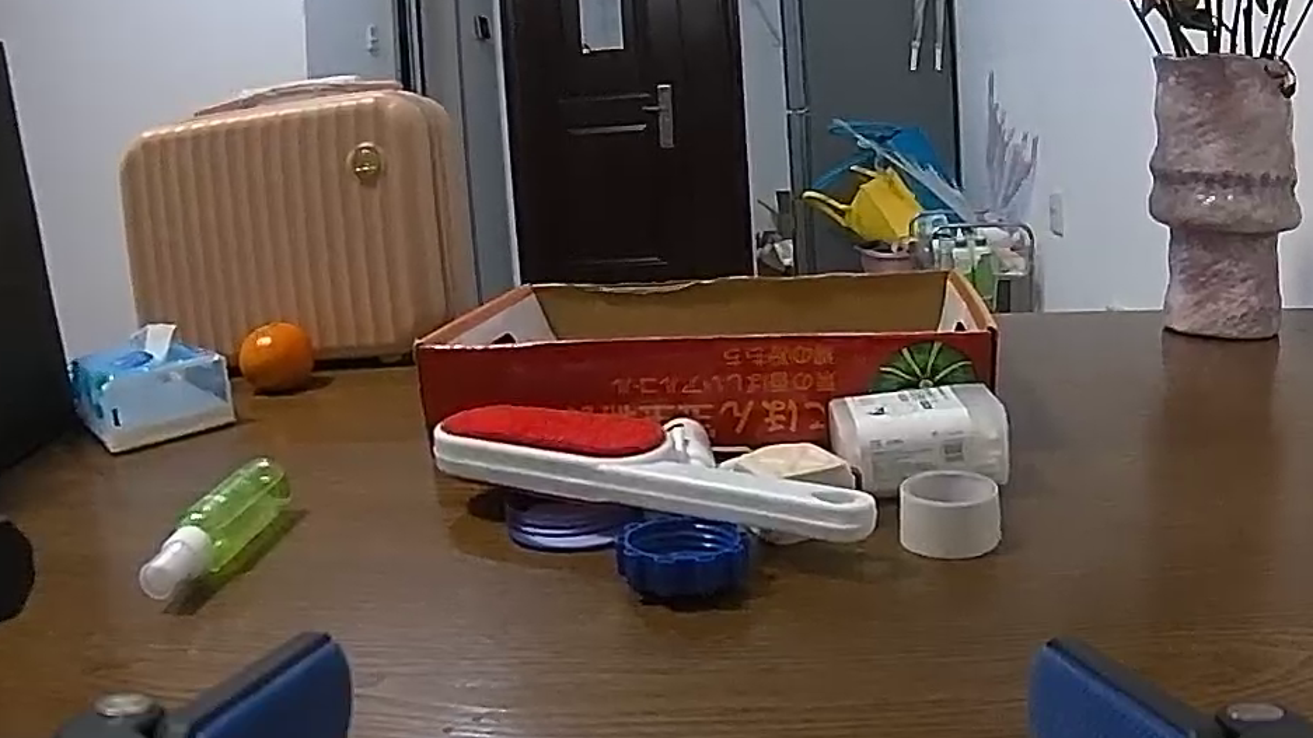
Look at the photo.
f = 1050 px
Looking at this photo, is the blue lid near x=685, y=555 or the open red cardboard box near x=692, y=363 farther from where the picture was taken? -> The open red cardboard box
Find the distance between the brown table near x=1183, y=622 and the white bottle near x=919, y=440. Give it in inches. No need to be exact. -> 6 inches
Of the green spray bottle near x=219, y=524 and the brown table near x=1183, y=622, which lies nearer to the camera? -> The brown table
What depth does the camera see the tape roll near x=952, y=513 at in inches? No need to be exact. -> 17 inches
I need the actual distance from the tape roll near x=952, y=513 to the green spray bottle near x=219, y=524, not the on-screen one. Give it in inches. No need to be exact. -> 13 inches
